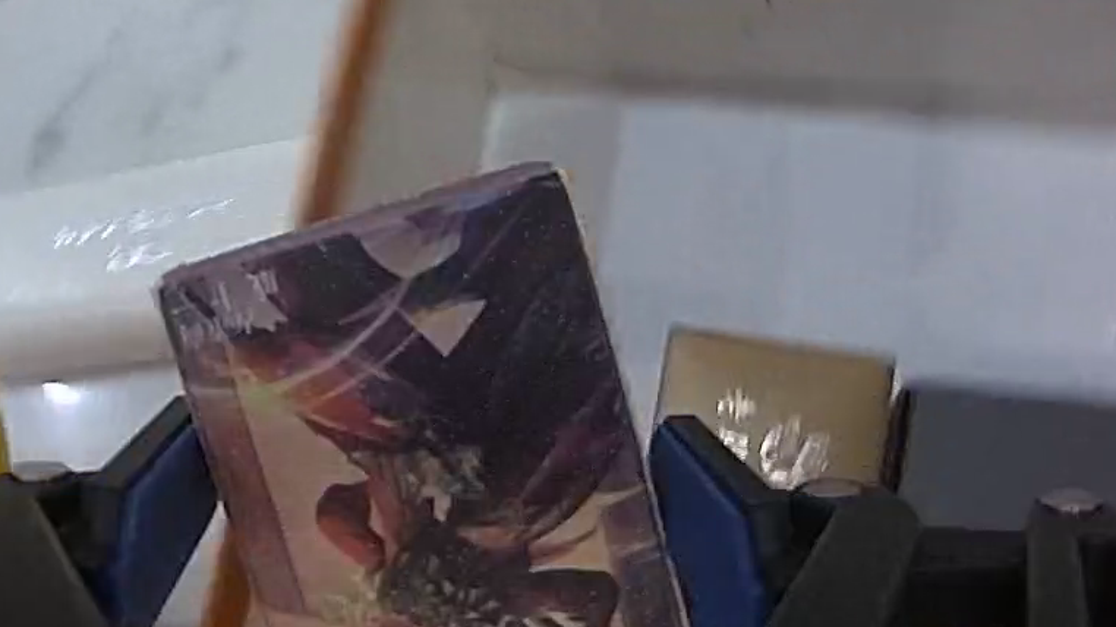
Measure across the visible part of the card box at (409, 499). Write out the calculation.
Physical size: about 5.1 cm
Opposite edges: (235, 549), (636, 435)
Size in pixels = sqrt((636 - 235)^2 + (549 - 435)^2) = 417 px
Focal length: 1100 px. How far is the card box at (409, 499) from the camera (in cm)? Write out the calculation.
Distance = focal length * physical size / size in pixels = 1100 * 5.1 / 417 = 13.5 cm
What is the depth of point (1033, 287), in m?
0.281
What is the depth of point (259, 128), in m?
0.373
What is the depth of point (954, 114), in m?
0.306
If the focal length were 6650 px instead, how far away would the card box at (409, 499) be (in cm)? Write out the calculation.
Distance = focal length * physical size / size in pixels = 6650 * 5.1 / 417 = 81.3 cm
